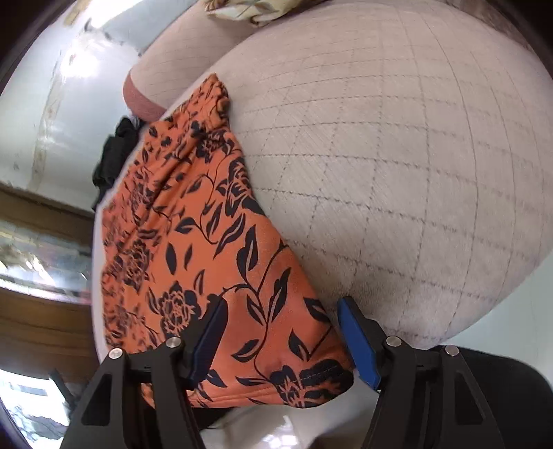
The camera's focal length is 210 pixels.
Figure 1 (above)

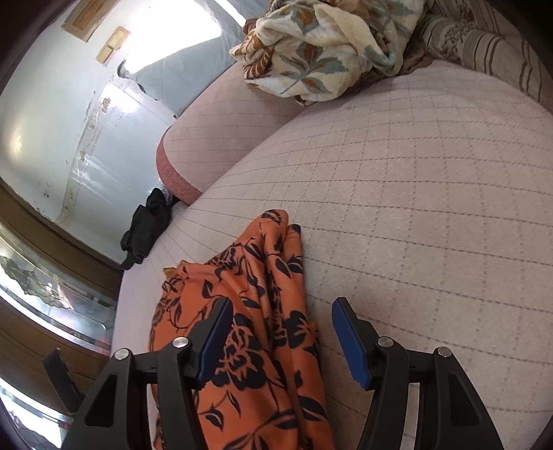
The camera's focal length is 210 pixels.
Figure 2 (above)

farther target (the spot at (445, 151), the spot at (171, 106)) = spot at (171, 106)
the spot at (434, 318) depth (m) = 0.108
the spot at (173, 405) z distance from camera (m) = 0.043
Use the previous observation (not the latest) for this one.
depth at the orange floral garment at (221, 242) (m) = 0.164
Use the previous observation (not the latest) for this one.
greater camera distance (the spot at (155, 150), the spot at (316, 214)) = spot at (155, 150)
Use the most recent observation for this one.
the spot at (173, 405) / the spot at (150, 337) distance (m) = 0.226
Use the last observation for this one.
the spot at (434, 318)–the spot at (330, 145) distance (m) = 0.260
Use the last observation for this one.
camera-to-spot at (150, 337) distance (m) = 0.212
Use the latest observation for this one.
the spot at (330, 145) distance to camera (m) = 0.279
